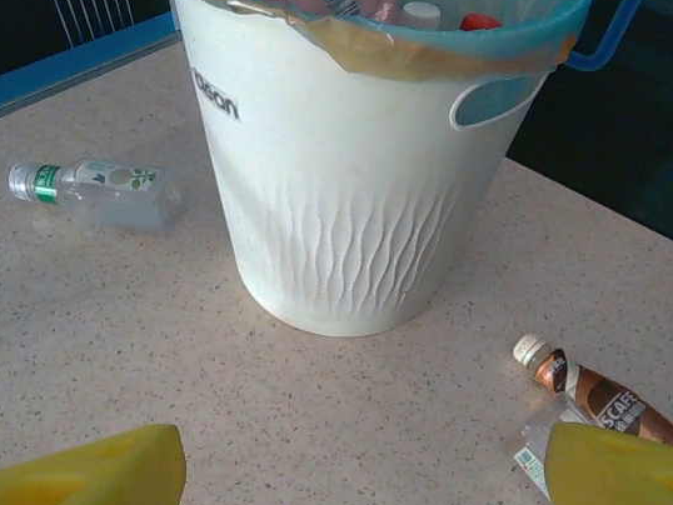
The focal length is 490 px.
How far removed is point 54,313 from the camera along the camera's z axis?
0.45 meters

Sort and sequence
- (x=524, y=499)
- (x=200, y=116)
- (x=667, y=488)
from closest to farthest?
1. (x=667, y=488)
2. (x=524, y=499)
3. (x=200, y=116)

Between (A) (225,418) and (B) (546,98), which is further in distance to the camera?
(B) (546,98)

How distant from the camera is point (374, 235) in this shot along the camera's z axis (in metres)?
0.33

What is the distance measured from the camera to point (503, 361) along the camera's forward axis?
0.45 metres

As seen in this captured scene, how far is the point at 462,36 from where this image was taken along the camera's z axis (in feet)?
0.73

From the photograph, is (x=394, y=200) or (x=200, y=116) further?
(x=200, y=116)

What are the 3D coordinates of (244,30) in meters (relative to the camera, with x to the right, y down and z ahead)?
(-0.044, -0.106, 0.237)

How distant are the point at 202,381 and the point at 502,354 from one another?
0.909 feet

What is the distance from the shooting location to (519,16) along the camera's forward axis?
376 millimetres

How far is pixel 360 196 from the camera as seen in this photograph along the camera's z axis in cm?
30.1

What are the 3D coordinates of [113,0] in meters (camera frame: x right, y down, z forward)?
(-0.346, -0.391, 0.780)

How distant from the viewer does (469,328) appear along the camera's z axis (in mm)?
477

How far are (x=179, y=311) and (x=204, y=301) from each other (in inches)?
0.96

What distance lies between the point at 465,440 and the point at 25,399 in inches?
14.29

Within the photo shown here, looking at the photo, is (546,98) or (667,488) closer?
(667,488)

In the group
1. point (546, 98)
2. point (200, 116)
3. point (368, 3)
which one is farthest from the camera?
point (200, 116)

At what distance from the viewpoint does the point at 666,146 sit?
1.750ft

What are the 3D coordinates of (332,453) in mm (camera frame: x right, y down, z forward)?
(-4, 161, 389)

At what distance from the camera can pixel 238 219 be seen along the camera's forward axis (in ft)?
1.29

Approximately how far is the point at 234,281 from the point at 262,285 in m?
0.06

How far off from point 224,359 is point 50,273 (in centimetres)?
19.9

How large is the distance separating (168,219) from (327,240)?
250 millimetres
